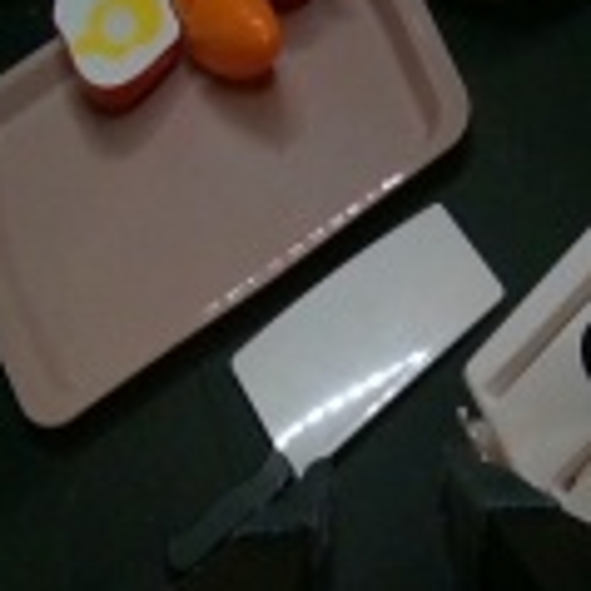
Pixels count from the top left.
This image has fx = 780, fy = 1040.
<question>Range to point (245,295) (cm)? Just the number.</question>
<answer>41.6</answer>
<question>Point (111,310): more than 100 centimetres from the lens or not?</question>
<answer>Nope</answer>
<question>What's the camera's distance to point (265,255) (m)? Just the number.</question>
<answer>0.431</answer>
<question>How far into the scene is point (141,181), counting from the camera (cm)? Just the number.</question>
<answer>46.8</answer>
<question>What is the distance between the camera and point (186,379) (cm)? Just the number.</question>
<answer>41.3</answer>
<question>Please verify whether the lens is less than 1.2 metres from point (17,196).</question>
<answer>Yep</answer>
